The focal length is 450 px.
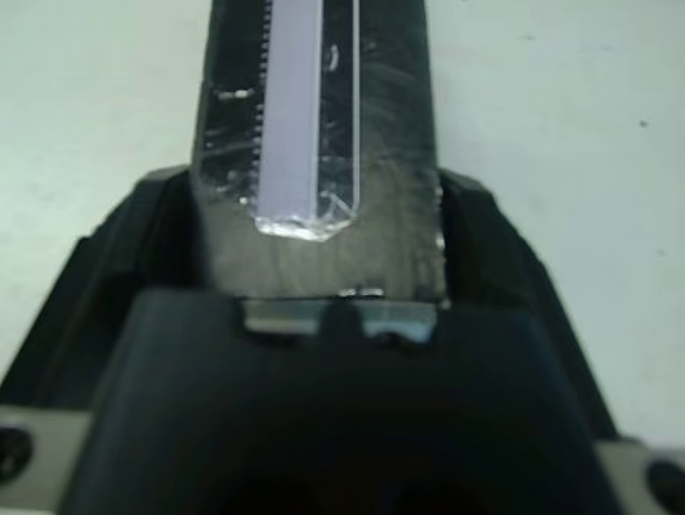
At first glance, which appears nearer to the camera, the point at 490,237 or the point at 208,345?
the point at 208,345

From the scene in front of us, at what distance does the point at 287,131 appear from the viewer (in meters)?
0.102

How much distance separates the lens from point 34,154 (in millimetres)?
138

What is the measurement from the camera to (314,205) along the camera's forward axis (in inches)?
3.80

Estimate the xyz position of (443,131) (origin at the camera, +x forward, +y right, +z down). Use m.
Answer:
(0.177, 0.039, -0.049)

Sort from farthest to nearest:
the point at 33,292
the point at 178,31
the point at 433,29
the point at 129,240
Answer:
the point at 433,29, the point at 178,31, the point at 33,292, the point at 129,240

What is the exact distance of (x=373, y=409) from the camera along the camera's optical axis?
0.049 meters

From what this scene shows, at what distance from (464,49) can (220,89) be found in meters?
0.129

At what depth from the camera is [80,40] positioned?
152mm

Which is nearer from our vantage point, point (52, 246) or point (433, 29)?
point (52, 246)

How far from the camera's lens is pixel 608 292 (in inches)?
6.86

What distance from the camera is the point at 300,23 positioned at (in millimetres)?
109

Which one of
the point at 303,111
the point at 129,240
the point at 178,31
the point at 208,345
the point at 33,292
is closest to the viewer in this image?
the point at 208,345

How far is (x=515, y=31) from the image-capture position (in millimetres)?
203

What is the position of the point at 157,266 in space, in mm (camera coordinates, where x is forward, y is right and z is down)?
(81, -34, 2)

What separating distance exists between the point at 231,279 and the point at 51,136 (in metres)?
0.099

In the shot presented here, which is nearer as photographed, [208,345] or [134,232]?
[208,345]

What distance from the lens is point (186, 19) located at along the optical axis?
16.6 centimetres

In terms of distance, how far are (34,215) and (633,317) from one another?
0.681 feet

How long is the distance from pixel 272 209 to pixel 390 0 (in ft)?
0.204

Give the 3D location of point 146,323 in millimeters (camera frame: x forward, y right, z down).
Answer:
(53, -23, 8)

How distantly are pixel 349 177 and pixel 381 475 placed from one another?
0.215 ft

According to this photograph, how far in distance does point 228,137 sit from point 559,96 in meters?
0.159
